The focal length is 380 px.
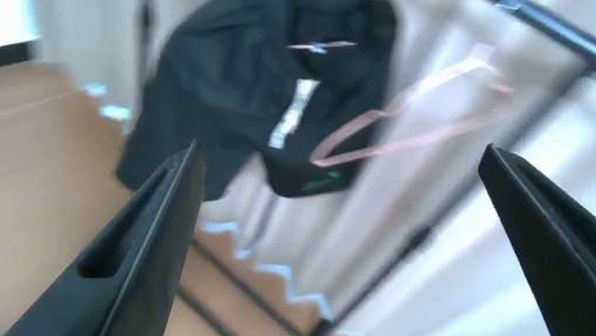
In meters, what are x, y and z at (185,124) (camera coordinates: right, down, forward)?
(-0.197, -0.075, 0.667)

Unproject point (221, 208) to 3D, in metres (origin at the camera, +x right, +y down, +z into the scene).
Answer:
(-0.285, 0.154, 1.410)

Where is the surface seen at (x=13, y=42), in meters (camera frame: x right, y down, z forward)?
(-1.231, -0.544, 1.670)

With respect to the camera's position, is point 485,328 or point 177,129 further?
point 485,328

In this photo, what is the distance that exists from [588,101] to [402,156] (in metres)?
0.374

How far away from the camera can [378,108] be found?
0.793m

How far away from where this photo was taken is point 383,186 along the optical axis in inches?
36.77

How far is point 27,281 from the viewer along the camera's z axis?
1.145 m

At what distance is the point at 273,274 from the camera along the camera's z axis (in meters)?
1.427

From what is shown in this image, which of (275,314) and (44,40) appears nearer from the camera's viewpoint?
(275,314)

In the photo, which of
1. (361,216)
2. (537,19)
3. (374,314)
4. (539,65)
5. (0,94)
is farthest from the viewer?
(0,94)

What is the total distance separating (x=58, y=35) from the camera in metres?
1.609

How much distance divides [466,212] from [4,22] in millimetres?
1908

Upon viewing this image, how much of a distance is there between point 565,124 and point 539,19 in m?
0.263

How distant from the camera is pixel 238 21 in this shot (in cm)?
56.8

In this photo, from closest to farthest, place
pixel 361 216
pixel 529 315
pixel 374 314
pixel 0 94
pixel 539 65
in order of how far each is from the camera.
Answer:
pixel 539 65
pixel 529 315
pixel 361 216
pixel 374 314
pixel 0 94

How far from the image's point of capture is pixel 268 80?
63.4 centimetres

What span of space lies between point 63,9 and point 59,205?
0.763 m

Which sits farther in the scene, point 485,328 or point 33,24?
point 33,24

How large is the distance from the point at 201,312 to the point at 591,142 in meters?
1.170

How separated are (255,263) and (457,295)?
2.476 feet

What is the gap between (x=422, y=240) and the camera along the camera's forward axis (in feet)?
2.032

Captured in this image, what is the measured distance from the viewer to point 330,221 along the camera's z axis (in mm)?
1094
